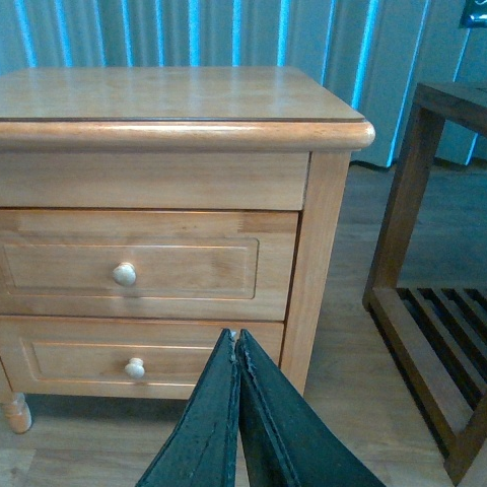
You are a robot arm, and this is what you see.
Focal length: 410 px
Compute the distance along the gripper's forward axis from the finger tips to the drawer at (x=199, y=264).
(A) 14.3 centimeters
(B) 30.3 centimeters
-> B
